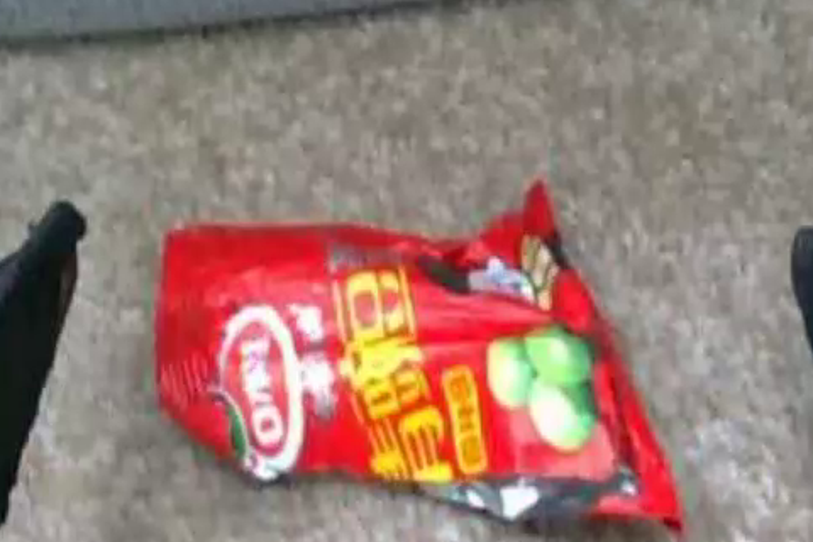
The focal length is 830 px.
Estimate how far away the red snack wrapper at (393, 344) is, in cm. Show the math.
Physical size ≈ 7.5 cm
Endpoints: (155, 332), (622, 356)
Apparent size = √((622 - 155)² + (356 - 332)²) = 468 px
Distance = focal length × physical size / apparent size = 830 × 7.5 / 468 = 13.3 cm
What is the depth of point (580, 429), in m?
0.117
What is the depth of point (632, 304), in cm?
14.9
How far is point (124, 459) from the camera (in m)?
0.142
